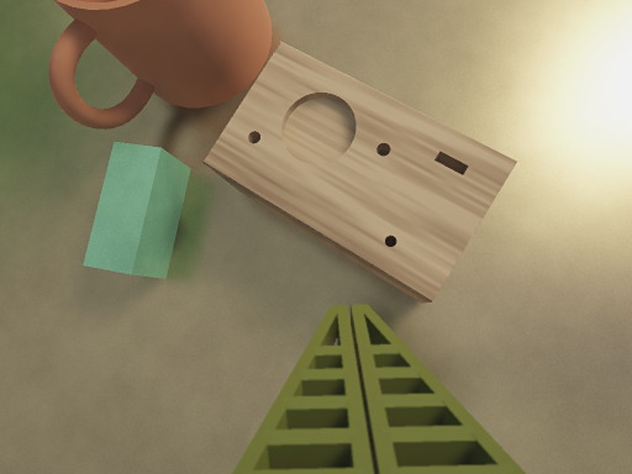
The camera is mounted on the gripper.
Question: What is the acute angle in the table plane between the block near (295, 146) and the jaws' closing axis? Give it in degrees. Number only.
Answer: 34

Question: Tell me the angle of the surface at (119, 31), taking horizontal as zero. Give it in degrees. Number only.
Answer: 90

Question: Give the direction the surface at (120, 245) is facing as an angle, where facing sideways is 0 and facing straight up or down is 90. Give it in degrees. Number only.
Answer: 90

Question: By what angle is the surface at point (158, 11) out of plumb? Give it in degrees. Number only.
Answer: 0

